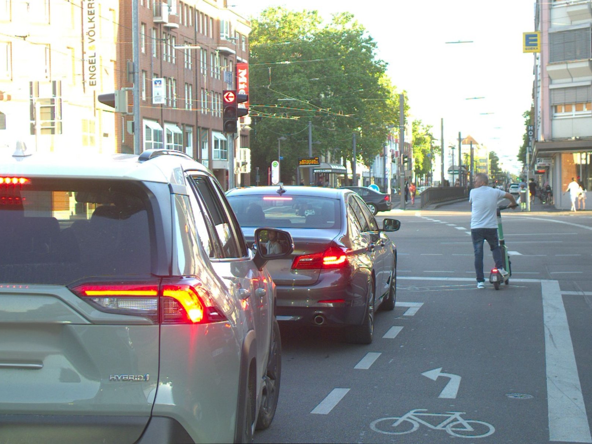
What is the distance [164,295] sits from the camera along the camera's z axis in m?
4.37

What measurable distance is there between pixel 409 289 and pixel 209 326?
43.9ft

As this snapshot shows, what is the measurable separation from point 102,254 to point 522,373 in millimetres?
6382

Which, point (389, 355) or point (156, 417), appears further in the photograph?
point (389, 355)

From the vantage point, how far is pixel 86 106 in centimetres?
7488

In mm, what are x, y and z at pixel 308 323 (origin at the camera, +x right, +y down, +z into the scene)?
(107, 867, 10921)

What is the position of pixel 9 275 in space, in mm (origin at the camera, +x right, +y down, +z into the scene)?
(-976, 181, 4303)

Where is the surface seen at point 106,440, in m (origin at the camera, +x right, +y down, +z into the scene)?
(-0.64, 0.73, 4.28)

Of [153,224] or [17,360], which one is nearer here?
[17,360]

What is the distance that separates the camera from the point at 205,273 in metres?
4.60

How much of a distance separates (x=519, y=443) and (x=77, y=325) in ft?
13.7

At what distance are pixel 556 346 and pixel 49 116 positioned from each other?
59.0 metres

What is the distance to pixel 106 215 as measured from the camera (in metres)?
4.51

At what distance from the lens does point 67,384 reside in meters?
4.27

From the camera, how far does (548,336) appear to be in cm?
1284

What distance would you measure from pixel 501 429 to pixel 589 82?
203 feet

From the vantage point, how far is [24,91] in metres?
70.6

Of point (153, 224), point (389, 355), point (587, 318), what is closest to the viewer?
point (153, 224)

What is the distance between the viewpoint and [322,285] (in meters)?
11.0

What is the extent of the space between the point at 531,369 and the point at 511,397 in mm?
1470

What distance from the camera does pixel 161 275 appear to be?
423 cm

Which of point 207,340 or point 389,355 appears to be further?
point 389,355

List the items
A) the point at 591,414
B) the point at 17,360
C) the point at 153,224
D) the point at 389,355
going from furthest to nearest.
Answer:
1. the point at 389,355
2. the point at 591,414
3. the point at 153,224
4. the point at 17,360
